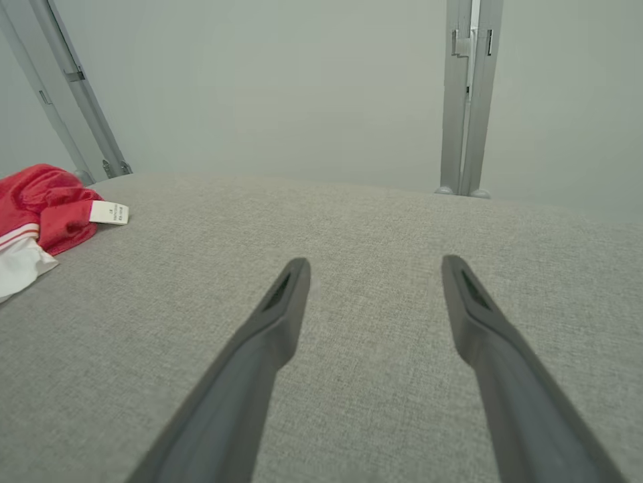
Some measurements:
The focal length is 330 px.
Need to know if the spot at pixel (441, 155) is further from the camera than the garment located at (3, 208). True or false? true
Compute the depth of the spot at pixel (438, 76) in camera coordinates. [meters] Looks like 0.529m.
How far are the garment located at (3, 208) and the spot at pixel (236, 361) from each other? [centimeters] About 39.7cm apart.
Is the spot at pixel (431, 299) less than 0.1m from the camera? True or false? false
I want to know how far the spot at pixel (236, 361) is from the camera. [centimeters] Depth: 7.3cm.
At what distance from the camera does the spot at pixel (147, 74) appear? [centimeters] 84.4cm, roughly.
